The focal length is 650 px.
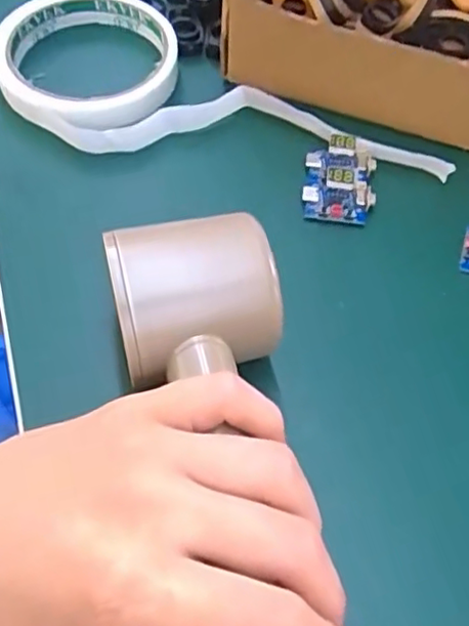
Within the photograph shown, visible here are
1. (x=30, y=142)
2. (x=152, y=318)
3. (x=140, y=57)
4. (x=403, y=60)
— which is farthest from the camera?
(x=140, y=57)

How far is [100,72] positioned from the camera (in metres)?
0.376

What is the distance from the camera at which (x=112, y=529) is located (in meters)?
0.181

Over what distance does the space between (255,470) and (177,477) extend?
0.075 ft

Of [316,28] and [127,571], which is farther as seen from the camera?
[316,28]

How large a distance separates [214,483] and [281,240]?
0.142 meters

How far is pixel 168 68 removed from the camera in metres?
0.332

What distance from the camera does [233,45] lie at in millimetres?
325

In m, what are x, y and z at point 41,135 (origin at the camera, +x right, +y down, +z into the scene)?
(-0.096, -0.089, 0.330)

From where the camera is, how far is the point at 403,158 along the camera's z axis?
1.031ft

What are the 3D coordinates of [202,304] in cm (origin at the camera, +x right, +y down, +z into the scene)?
(-1.1, -0.3, 23.6)

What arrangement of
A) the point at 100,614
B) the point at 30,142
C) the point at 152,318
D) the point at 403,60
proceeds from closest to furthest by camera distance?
the point at 100,614
the point at 152,318
the point at 403,60
the point at 30,142

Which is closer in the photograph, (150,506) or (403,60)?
(150,506)

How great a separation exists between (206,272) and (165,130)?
0.118m

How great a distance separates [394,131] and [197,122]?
0.100m

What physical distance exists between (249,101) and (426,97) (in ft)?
0.287

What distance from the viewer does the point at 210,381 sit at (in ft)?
0.682

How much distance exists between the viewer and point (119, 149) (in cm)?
31.7

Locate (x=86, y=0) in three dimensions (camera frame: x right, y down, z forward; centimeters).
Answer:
(-7.9, -16.8, 35.2)

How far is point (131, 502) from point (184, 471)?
0.057 feet

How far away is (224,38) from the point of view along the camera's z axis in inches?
12.84

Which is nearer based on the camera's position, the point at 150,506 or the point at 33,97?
the point at 150,506

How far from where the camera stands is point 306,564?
184mm
